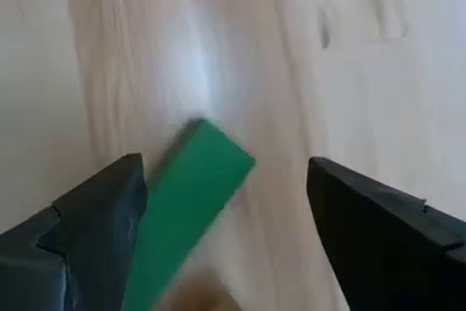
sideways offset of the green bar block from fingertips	0.7 cm left
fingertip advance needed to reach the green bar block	1.9 cm
